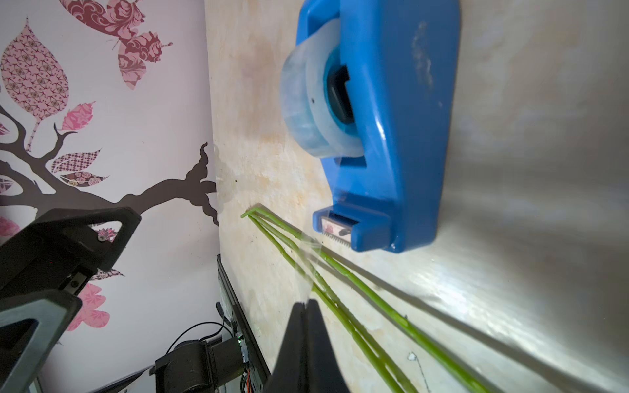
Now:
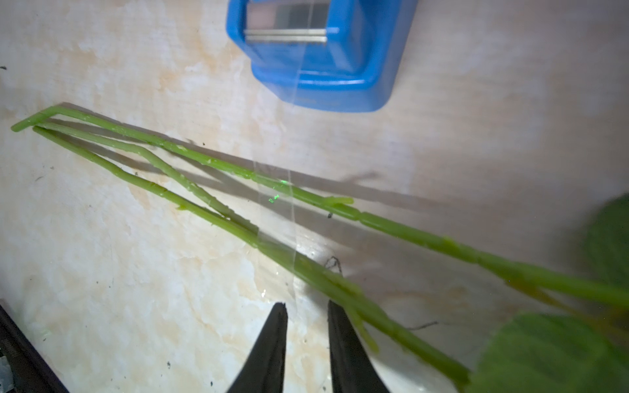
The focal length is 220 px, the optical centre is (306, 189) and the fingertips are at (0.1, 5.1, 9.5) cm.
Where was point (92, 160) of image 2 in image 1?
[271, 241]
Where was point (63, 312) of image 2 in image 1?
[266, 324]
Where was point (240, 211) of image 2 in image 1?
[345, 296]
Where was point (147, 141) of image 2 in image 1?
[294, 236]
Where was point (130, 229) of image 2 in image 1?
[291, 284]
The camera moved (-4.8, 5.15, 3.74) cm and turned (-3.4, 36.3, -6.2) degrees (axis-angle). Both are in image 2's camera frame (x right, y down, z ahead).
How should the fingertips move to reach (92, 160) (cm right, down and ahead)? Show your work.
In image 1: (271, 241)
Lens distortion: small, but non-square pixels can throw off triangulation
Depth by eye ≈ 15.7 cm
Right of the camera ≈ -15.3 cm
Down from the camera ≈ -1.9 cm
Offset = (right, down, depth) - fingertips = (-15.3, -1.9, 15.7) - (0.1, 5.1, 9.5) = (-15.4, -7.0, 6.2) cm
Between the fingers? no
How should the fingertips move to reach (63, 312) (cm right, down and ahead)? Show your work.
In image 1: (266, 324)
Lens distortion: small, but non-square pixels can throw off triangulation
Depth by eye ≈ 20.8 cm
Right of the camera ≈ -23.0 cm
Down from the camera ≈ 11.0 cm
Offset = (right, down, depth) - fingertips = (-23.0, 11.0, 20.8) - (0.1, 5.1, 9.5) = (-23.1, 5.9, 11.3) cm
Between the fingers? no
